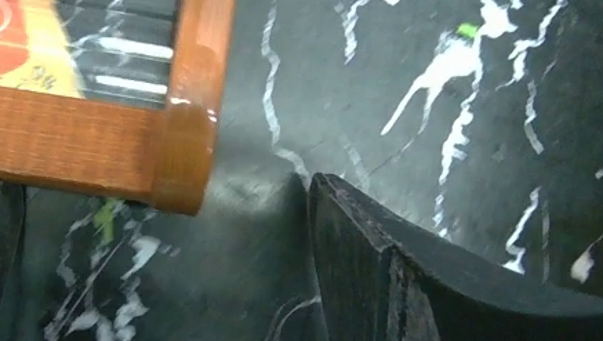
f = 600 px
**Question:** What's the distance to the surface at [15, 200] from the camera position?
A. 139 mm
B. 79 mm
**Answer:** A.

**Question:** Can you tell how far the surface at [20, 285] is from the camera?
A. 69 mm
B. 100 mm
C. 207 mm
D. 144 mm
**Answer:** D.

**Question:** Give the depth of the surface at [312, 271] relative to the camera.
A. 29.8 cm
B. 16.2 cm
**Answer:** B.

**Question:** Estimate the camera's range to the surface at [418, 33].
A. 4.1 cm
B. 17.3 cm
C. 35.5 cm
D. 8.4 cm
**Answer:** B.

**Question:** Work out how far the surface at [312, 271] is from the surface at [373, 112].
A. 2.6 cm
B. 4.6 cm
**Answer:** B.

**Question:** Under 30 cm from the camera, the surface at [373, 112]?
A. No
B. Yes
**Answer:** B.

